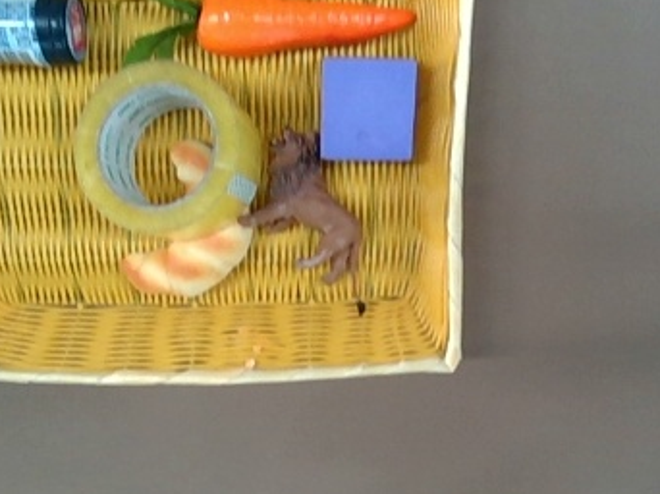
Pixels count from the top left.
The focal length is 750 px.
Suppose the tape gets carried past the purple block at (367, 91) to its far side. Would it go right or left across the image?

Right

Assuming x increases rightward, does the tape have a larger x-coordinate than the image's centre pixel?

No

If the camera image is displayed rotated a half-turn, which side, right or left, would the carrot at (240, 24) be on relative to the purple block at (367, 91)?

Right

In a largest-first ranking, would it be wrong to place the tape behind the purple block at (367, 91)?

Yes

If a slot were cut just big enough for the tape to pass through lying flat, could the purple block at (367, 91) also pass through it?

Yes

